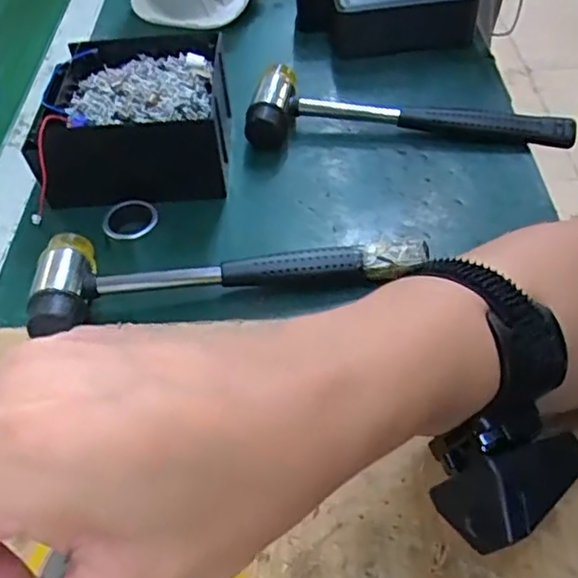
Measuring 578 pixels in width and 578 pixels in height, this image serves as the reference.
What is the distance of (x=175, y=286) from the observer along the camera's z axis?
39.6 centimetres

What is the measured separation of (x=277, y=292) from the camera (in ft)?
1.300

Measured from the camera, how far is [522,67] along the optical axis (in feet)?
5.757

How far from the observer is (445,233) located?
1.420 feet

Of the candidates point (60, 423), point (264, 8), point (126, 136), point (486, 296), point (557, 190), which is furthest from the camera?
point (557, 190)

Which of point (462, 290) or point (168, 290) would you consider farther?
point (168, 290)

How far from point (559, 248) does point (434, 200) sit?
18.8 cm

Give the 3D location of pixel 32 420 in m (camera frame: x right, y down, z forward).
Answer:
(-0.056, 0.029, 0.133)

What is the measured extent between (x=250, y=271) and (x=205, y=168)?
103 millimetres

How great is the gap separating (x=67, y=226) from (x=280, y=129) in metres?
0.182

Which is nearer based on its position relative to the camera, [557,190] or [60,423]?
[60,423]

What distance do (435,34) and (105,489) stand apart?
1.776 feet

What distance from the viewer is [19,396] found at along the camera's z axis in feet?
0.449

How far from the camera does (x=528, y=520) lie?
0.225 m

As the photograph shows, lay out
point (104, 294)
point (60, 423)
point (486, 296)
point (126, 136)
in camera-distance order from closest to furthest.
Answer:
point (60, 423) → point (486, 296) → point (104, 294) → point (126, 136)

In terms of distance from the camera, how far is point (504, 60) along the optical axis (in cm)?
167.8

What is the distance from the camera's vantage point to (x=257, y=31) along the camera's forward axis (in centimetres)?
63.5

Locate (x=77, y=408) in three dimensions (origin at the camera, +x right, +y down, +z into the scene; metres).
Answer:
(-0.048, 0.027, 0.138)

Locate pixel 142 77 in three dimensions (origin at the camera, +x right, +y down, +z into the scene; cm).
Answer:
(-11.2, -16.1, 46.8)

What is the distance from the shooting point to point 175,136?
0.430 m

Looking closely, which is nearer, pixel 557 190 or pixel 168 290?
pixel 168 290

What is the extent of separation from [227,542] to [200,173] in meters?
0.338

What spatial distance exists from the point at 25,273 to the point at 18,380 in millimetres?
325
